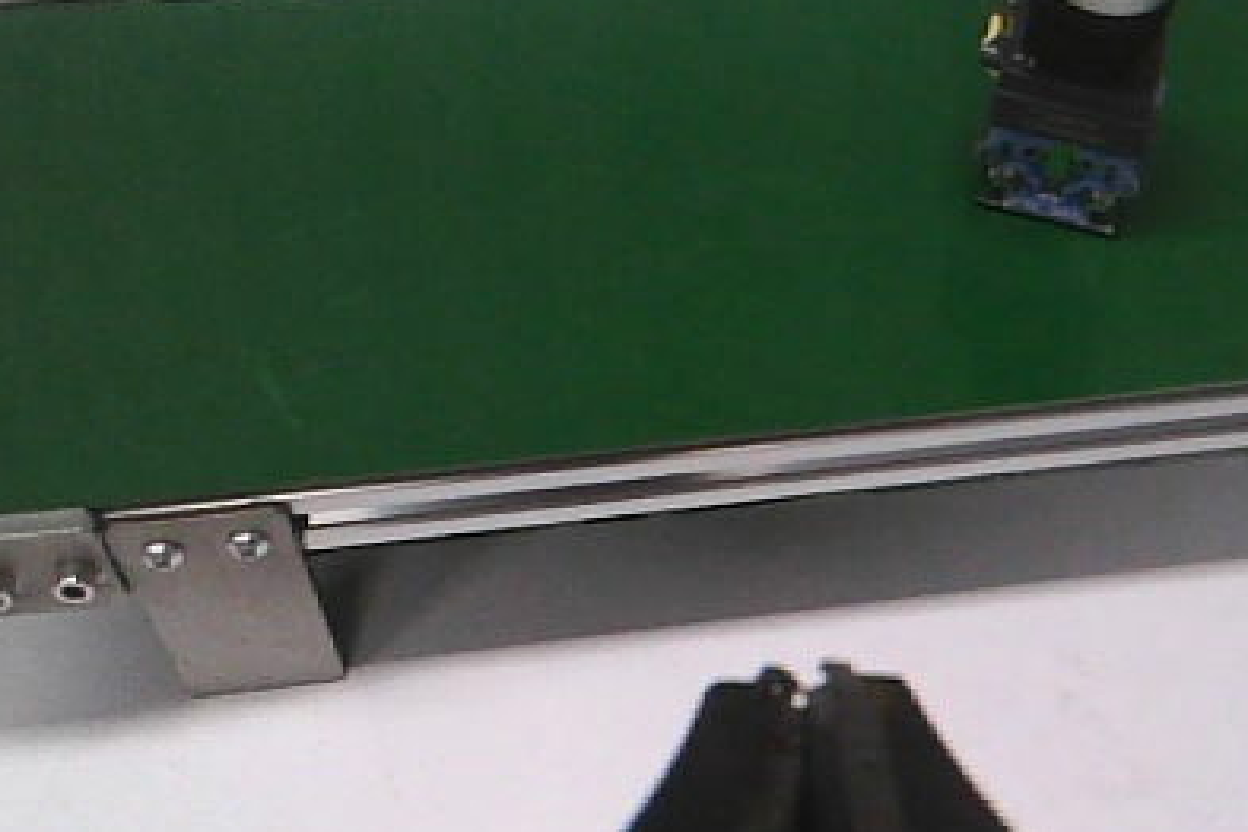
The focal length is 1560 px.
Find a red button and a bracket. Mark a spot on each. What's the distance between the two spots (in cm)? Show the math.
Red button: pixel (1100, 30), depth ≈ 31.5 cm
Bracket: pixel (230, 601), depth ≈ 32.2 cm
Gap across the image ≈ 21.1 cm
Depth gap = 32.2 - 31.5 = 0.7 cm
Straight-line distance = √(gap across the image² + depth gap²) = √(21.1² + 0.7²) = 21.1 cm
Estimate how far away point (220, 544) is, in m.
0.306
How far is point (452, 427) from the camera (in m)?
0.312
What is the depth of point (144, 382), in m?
0.315
